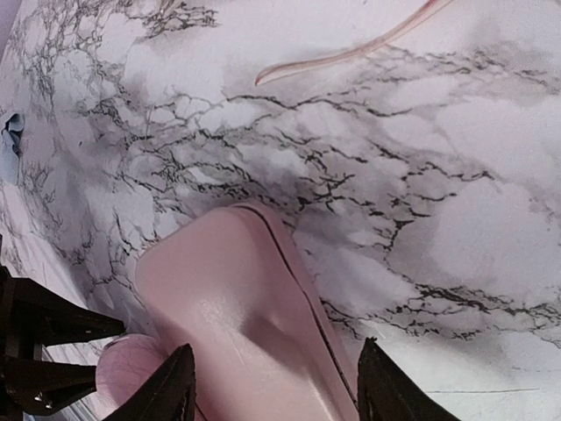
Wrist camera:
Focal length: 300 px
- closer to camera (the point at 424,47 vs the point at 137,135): point at 424,47
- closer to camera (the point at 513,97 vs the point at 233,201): point at 513,97
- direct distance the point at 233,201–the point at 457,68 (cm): 12
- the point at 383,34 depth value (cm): 11
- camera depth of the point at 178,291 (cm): 12
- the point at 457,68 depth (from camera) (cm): 10
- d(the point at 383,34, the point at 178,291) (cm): 14
